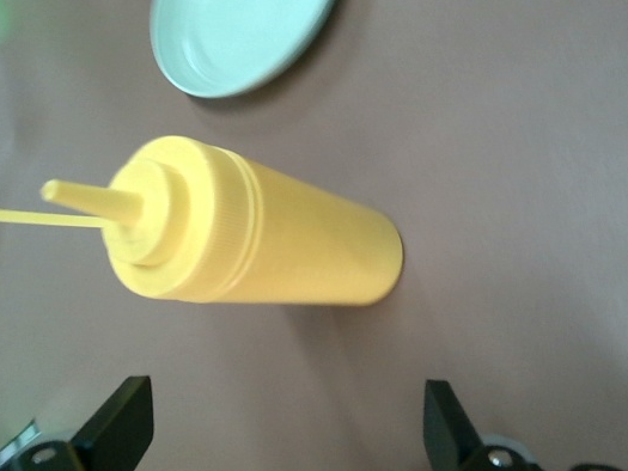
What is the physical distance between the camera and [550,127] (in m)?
0.252

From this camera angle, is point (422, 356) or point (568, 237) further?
point (422, 356)

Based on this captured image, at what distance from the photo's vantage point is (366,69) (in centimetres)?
32.2

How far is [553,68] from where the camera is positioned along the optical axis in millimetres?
256

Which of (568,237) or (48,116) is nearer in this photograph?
(568,237)

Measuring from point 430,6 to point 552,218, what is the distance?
0.533 feet

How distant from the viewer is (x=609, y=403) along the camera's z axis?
22.2 centimetres

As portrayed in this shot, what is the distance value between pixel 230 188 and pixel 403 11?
0.734 ft

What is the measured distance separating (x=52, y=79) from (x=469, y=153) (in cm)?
52.2

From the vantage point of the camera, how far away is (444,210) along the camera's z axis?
27.9cm

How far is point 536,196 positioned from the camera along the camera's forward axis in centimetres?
25.2

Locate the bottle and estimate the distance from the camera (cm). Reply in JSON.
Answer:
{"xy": [250, 239], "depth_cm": 16.5}

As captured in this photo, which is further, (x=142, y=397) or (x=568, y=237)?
(x=568, y=237)

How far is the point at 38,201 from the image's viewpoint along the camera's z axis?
537mm

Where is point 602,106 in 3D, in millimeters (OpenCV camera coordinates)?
(153, -69, 240)

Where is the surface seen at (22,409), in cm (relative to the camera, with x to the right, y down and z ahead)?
(-31.0, 18.5, 49.9)

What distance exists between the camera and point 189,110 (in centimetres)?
41.7

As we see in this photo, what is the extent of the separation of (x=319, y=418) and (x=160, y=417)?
6.10 inches

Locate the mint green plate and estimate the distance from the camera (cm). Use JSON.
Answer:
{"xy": [243, 6], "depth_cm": 38.9}
